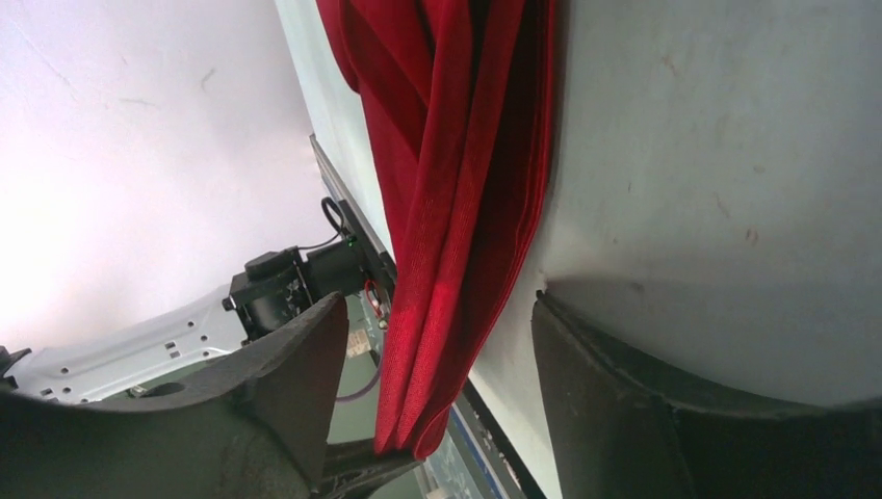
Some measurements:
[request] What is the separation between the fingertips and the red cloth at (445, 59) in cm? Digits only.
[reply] 7.6
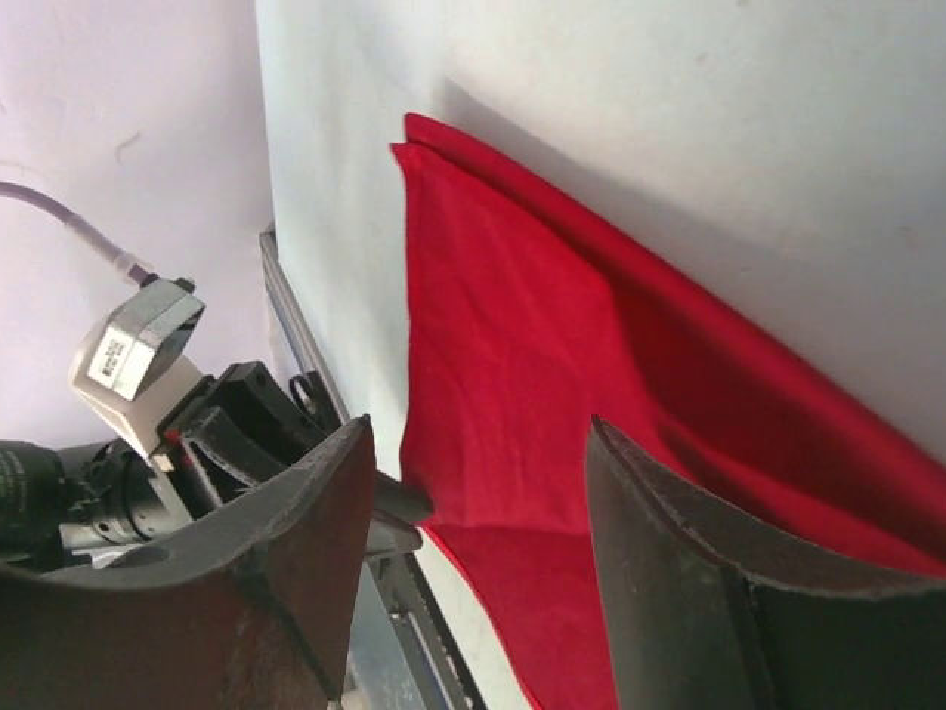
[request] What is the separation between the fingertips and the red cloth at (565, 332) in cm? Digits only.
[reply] 6.3
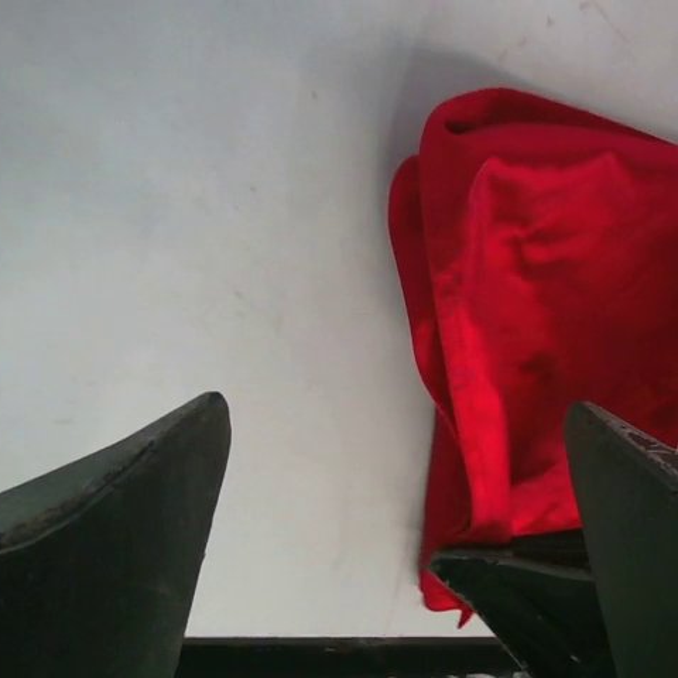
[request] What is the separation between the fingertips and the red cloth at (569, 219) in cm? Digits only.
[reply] 15.8
